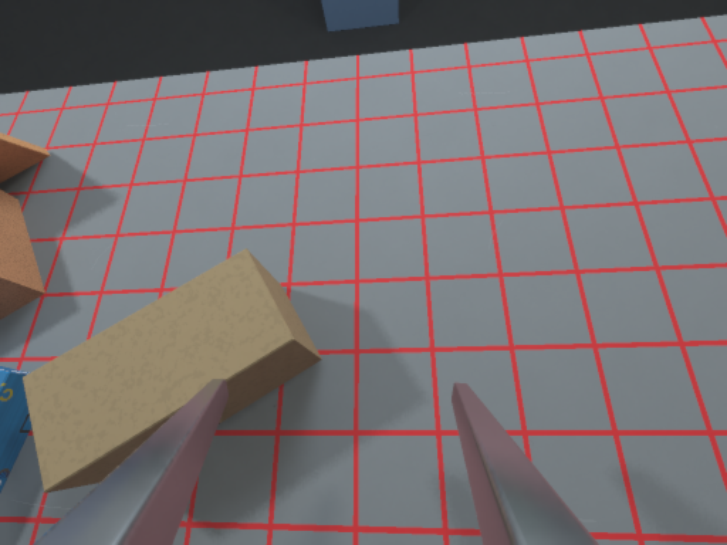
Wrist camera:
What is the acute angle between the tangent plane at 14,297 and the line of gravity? roughly 0 degrees
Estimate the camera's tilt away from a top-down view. roughly 23 degrees
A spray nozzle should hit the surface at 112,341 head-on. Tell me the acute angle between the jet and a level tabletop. roughly 90 degrees
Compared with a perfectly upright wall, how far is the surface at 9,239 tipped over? roughly 0 degrees
